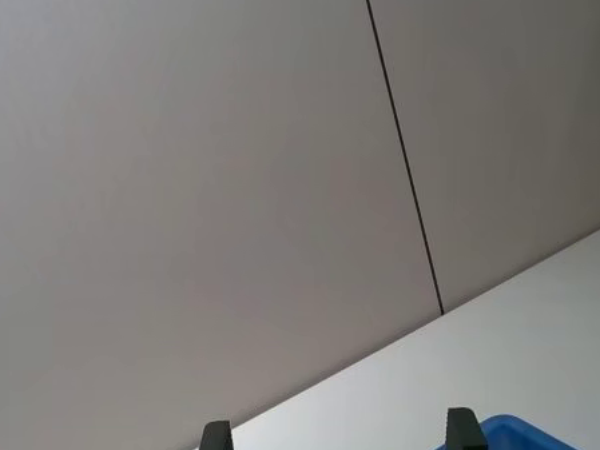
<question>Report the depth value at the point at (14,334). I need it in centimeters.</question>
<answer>About 44.1 cm.</answer>
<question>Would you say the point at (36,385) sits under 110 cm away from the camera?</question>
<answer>Yep.</answer>
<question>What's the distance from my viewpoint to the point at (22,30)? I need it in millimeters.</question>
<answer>About 430 mm.</answer>
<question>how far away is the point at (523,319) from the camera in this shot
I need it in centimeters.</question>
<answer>About 57.6 cm.</answer>
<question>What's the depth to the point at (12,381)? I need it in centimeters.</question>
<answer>About 44.4 cm.</answer>
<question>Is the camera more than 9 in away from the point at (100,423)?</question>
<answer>Yep.</answer>
